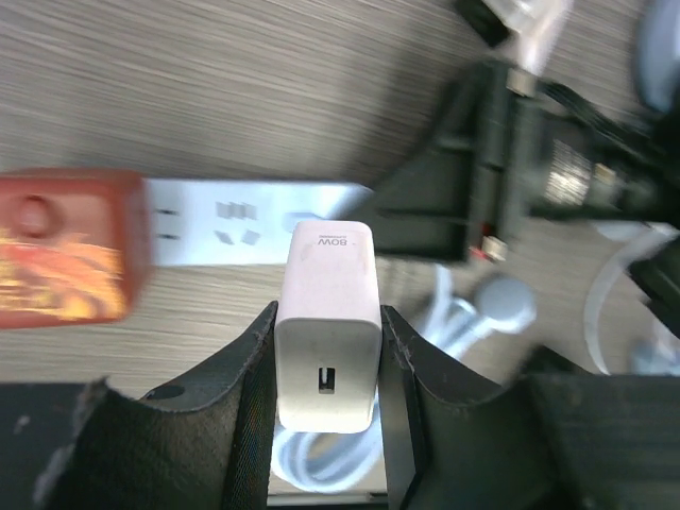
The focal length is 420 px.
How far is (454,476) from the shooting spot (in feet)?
0.20

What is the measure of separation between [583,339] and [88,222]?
37.7cm

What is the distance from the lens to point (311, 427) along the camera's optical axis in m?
0.14

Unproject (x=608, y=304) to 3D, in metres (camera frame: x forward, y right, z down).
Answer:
(0.358, 0.231, 0.041)

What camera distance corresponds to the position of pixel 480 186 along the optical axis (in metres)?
0.20

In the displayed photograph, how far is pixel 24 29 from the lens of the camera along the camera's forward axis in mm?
201

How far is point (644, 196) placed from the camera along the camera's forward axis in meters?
0.21

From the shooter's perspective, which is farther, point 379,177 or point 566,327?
point 566,327

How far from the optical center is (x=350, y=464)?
26.8 centimetres

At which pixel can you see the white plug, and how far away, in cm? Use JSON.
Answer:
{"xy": [327, 308], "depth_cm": 11.7}

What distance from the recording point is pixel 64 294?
6.02 inches

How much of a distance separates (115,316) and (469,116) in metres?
0.18

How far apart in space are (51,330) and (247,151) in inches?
6.01

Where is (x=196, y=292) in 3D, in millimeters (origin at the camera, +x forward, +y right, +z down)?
(255, -89, 22)

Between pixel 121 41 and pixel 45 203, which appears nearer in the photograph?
pixel 45 203

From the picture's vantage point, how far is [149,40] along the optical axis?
0.712 feet

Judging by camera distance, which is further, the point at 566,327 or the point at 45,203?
the point at 566,327

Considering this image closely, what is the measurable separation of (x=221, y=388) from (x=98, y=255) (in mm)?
108
